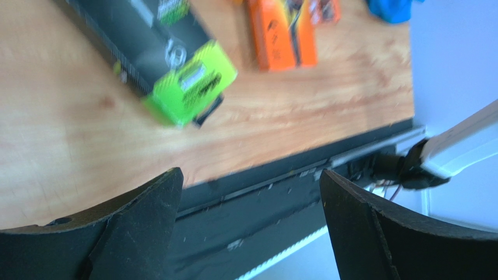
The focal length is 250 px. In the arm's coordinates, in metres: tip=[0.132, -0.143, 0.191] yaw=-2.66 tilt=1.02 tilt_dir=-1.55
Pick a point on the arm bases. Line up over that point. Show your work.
Arm bases: pixel (245, 210)
Where the gripper would land: (160, 156)
Gap right in the picture ≈ 0.126 m
Gap up in the picture ≈ -0.085 m
Picture right, in the arm's axes = (cos(yaw), sin(yaw)) = (cos(-2.66), sin(-2.66)) = (-0.886, -0.463)
Picture up, in the arm's axes = (-sin(yaw), cos(yaw)) = (0.463, -0.886)
Move = gap right · picture right + gap up · picture up = 0.126 · (-0.886, -0.463) + (-0.085) · (0.463, -0.886) = (-0.151, 0.017) m
New position = tip + move = (0.132, -0.143) + (-0.151, 0.017) = (-0.019, -0.126) m
Distance to move = √((-0.151)² + 0.017²) = 0.152 m
Lined up before moving (within 0.02 m)? 0.152 ≥ 0.02, so no
